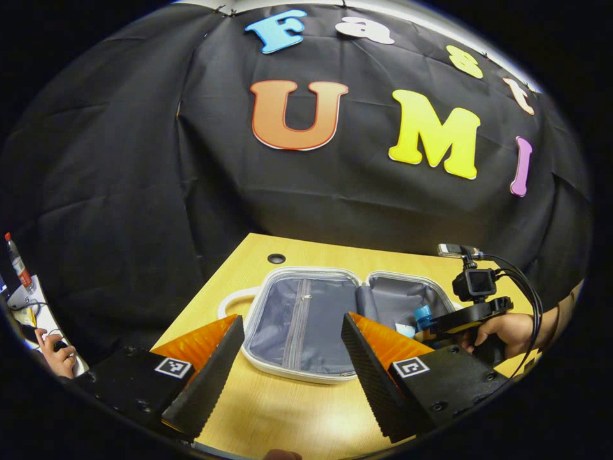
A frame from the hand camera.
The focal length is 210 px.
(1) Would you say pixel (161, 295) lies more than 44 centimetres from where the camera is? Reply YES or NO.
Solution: YES
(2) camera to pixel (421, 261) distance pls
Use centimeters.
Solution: ~61.2 centimetres
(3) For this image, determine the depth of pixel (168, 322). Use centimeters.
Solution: ~59.5 centimetres
